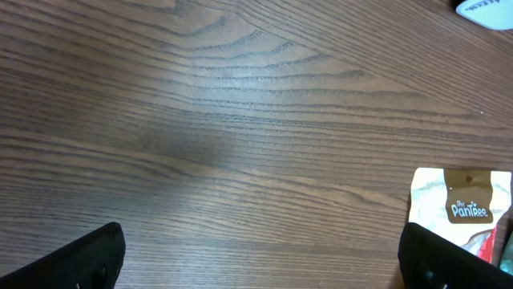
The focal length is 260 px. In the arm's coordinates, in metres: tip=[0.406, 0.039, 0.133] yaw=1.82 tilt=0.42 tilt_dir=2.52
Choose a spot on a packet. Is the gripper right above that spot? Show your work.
Packet: at (460, 197)
Going straight down, the gripper lands at: (204, 153)
Offset right in the image ≈ 0.310 m
Offset up in the image ≈ -0.072 m
Image right, in the arm's axes = (cos(yaw), sin(yaw)) = (cos(1.82), sin(1.82)) = (-0.247, 0.969)
Image up, in the arm's axes = (-sin(yaw), cos(yaw)) = (-0.969, -0.247)
Move = offset right × image right + offset up × image up = 0.310 × (-0.247, 0.969) + (-0.072) × (-0.969, -0.247) = (-0.007, 0.318) m
Target = tip + move = (0.406, 0.039) + (-0.007, 0.318) = (0.399, 0.357) m
Length of the move = √((-0.007)² + 0.318²) = 0.318 m
Lined up (within 0.02 m)? 0.318 ≥ 0.02, so no
